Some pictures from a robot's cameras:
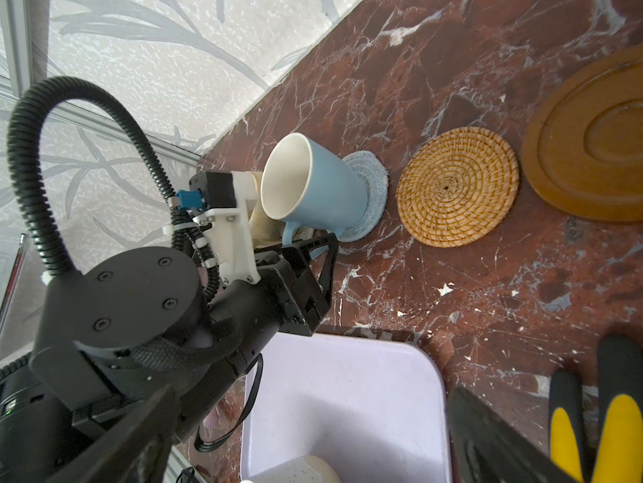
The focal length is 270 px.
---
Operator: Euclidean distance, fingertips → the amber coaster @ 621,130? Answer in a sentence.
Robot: From the fingertips, the distance to the amber coaster @ 621,130 comes to 25.1 cm.
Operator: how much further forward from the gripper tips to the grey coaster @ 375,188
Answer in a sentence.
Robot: Measured along the approach axis, the fingertips are short of the grey coaster @ 375,188 by 24.8 cm.
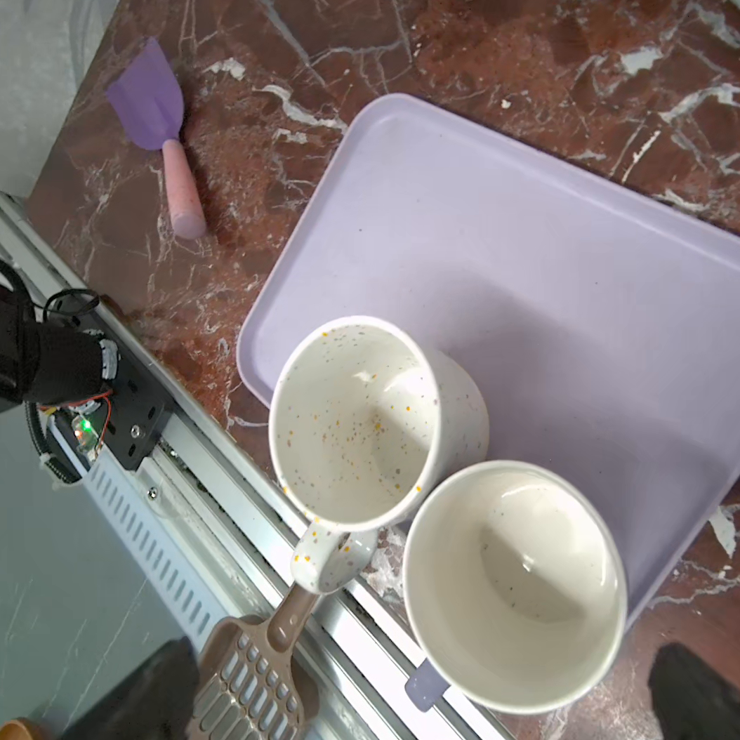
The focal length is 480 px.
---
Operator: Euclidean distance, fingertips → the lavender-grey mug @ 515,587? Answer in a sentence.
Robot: The separation between the fingertips and the lavender-grey mug @ 515,587 measures 17.9 cm.
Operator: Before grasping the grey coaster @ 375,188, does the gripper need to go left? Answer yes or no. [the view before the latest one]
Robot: no
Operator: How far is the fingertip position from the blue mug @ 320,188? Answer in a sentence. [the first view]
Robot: The blue mug @ 320,188 is located 18.9 cm from the end effector's fingertips.
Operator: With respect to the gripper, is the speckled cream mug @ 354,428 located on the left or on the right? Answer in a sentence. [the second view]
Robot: Aligning the TCP with the speckled cream mug @ 354,428 requires a shift to the left.
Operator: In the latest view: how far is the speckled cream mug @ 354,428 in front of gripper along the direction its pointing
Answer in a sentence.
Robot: The remaining forward travel before the fingers are even with the speckled cream mug @ 354,428 is 18.8 cm.
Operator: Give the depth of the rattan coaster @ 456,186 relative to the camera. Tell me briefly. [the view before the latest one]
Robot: The depth of the rattan coaster @ 456,186 is 25.1 cm.
